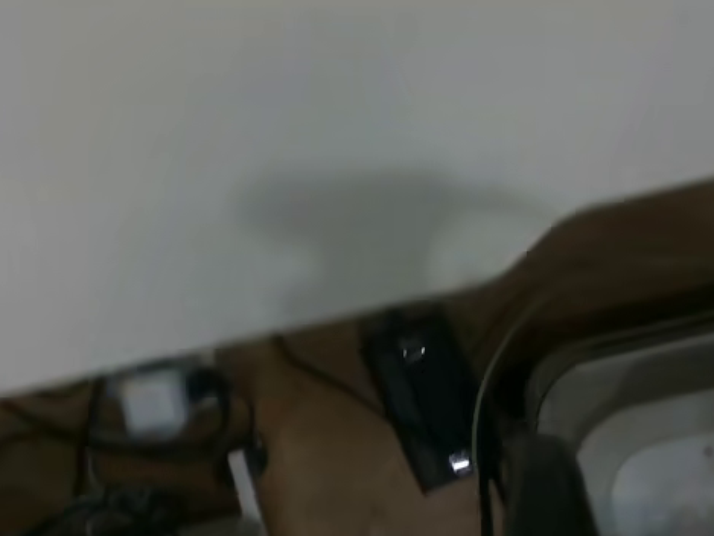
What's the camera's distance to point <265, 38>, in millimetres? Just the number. 448
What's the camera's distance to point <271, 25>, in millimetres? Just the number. 447
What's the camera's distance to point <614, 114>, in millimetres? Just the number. 447
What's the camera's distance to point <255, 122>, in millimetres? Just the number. 453
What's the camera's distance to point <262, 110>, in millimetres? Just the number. 452
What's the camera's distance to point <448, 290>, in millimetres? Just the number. 462
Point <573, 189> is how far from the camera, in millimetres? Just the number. 452
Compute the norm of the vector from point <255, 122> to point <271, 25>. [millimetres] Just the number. 46
